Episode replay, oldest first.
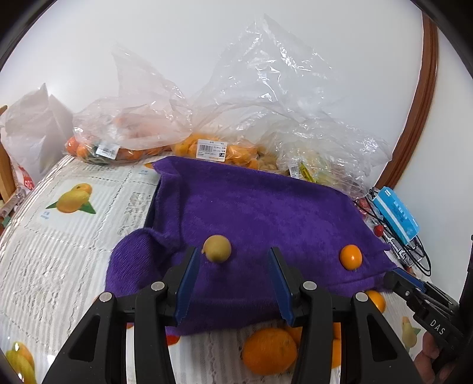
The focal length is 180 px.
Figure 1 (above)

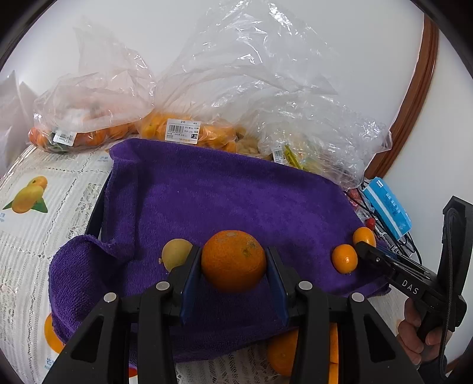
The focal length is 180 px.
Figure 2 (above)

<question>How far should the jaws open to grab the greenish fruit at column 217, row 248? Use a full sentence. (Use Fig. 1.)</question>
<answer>From the image, the width of the greenish fruit at column 217, row 248 is estimated at 2.6 centimeters.</answer>
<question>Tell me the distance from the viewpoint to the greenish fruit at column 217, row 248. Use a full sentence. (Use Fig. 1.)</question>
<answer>The camera depth at the greenish fruit at column 217, row 248 is 16.0 centimeters.</answer>
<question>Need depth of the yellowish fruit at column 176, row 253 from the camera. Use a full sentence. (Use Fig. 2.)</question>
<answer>Judging by eye, the yellowish fruit at column 176, row 253 is 11.7 centimeters from the camera.</answer>
